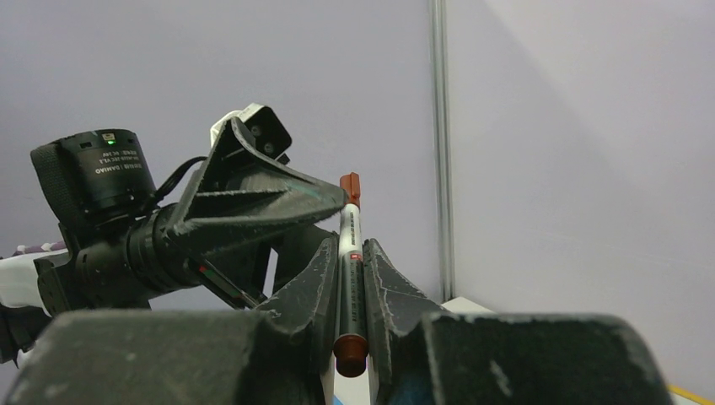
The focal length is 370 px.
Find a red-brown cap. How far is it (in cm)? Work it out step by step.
Location: (351, 343)
Endpoints: (351, 335), (351, 377)
Span in pixels = 377 - 335 = 42 px
True span: about 1.1 cm
Depth = focal length * true span / span in pixels = 370 * 1.1 / 42 = 9.7 cm
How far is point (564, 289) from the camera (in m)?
0.759
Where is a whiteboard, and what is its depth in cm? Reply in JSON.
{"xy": [582, 76], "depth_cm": 65.3}
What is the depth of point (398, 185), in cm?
91.2
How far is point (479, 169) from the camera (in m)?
0.890
